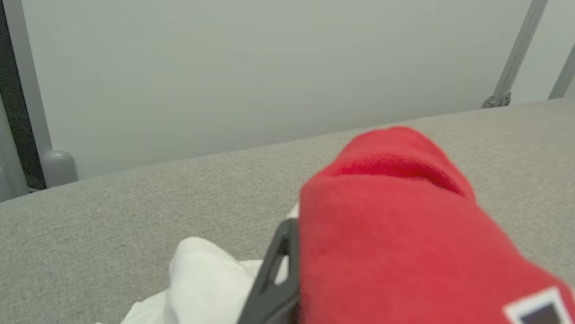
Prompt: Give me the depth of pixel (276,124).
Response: Depth: 0.765 m.

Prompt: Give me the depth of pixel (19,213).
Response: Depth: 0.300 m.

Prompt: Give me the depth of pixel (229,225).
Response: Depth: 0.282 m.

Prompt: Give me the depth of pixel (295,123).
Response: Depth: 0.788 m.

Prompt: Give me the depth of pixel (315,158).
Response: Depth: 0.393 m.

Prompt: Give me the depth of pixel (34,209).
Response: Depth: 0.303 m.

